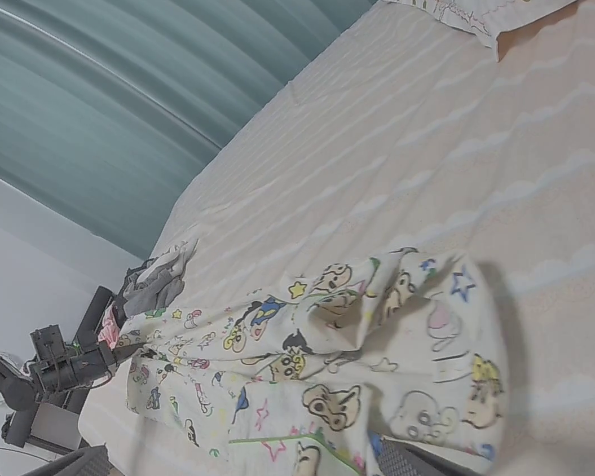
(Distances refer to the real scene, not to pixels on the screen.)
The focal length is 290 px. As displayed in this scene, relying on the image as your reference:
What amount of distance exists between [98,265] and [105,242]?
0.819 feet

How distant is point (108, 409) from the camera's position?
617 millimetres

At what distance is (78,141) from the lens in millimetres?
1720

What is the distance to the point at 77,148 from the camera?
175.7 cm

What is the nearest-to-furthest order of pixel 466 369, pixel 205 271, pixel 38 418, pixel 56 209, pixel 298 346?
pixel 466 369 → pixel 298 346 → pixel 205 271 → pixel 38 418 → pixel 56 209

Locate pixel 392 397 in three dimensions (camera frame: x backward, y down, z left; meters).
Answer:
(-0.176, 0.103, -0.068)

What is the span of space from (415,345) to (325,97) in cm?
66.9

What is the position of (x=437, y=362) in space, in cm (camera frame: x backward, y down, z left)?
(-17.6, 7.6, -9.6)

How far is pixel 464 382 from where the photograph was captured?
6.11 inches

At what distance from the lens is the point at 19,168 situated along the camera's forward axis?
1857 mm

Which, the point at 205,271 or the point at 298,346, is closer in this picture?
the point at 298,346

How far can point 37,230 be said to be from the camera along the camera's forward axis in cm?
205.7

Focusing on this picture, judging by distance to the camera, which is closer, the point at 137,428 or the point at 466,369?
the point at 466,369

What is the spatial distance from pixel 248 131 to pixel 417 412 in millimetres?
1268

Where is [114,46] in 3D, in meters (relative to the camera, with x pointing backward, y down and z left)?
(-1.323, -1.127, 0.933)

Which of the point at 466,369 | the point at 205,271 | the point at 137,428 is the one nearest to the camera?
the point at 466,369

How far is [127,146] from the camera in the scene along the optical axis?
5.806 ft

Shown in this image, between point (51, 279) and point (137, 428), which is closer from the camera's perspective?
point (137, 428)

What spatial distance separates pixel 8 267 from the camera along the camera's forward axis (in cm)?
177.2

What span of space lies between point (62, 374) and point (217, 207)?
0.627m

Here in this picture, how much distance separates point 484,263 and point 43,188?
9.903 feet

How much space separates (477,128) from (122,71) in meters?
1.838

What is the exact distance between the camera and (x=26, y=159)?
5.914ft
